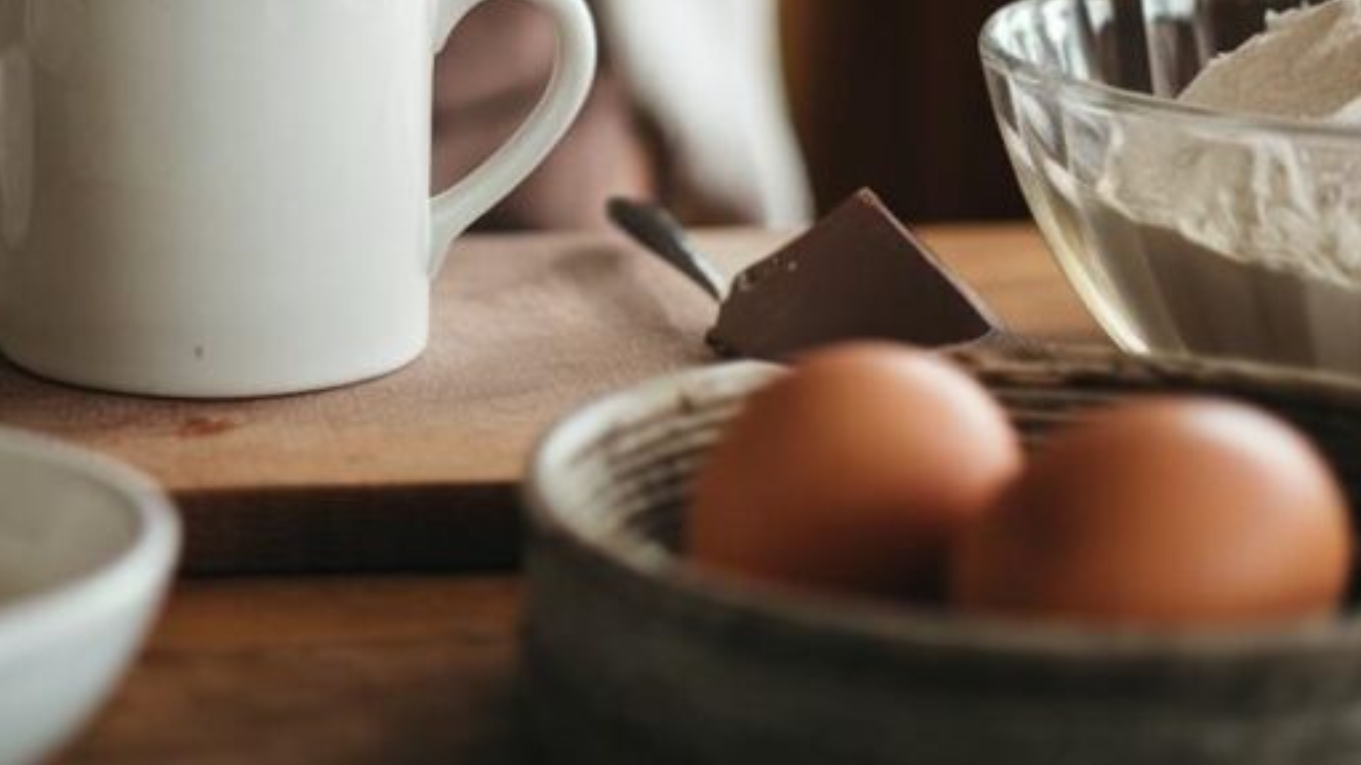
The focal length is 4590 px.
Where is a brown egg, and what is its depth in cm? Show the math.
Pixel: (1165, 523)
Edges: (957, 539), (1341, 507)
Size in the image = sqrt((1341 - 957)^2 + (539 - 507)^2) = 385 px
Physical size ≈ 5.8 cm
Depth = focal length * physical size / size in the image = 4590 * 5.8 / 385 = 69.1 cm
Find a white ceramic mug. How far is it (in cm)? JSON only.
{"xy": [235, 150], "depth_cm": 85.5}
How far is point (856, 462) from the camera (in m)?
0.72
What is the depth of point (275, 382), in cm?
86.5
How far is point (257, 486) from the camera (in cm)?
81.3
